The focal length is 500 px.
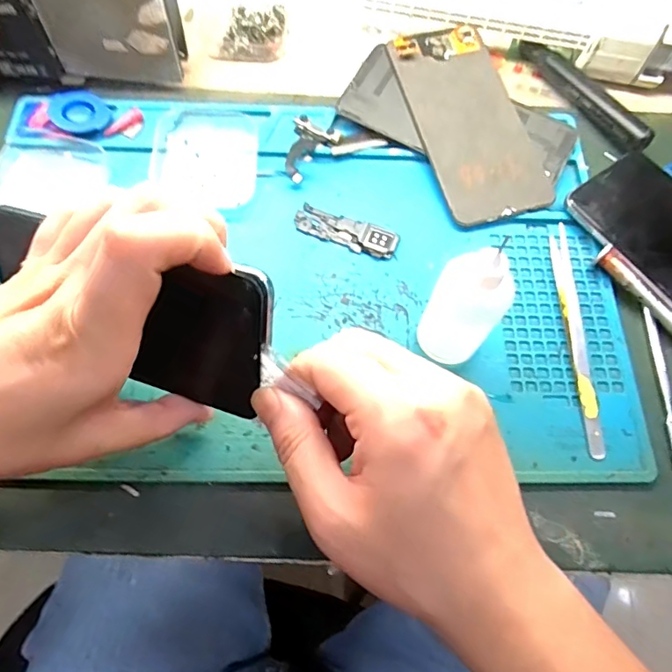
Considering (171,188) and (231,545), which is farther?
(171,188)

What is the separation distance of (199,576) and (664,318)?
15.36 inches

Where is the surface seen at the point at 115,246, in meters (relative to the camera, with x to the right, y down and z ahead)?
(-0.070, -0.028, 0.159)

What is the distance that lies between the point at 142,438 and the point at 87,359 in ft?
0.186

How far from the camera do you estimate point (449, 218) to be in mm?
313

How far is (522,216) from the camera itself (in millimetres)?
316

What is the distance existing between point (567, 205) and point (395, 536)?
0.244 meters

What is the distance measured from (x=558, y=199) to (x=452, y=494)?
0.231m

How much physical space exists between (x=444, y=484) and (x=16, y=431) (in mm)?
148

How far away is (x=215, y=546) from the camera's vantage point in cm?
24.1

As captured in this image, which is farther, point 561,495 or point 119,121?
point 119,121

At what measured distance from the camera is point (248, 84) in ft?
1.194

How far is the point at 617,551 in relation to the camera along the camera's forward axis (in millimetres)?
244

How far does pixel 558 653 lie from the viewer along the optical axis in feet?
0.551

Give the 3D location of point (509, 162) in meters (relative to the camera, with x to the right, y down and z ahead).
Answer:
(0.111, -0.111, 0.322)

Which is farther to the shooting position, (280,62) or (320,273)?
(280,62)

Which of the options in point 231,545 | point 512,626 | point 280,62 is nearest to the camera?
point 512,626

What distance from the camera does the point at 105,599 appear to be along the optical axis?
0.395 meters

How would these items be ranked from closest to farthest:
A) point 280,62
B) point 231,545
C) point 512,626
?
1. point 512,626
2. point 231,545
3. point 280,62

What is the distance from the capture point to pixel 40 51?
0.321 meters

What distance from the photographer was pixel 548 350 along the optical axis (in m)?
0.285

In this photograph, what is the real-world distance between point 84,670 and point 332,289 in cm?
34.6

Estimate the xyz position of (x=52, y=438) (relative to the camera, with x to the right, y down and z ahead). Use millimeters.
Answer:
(-103, 37, 183)
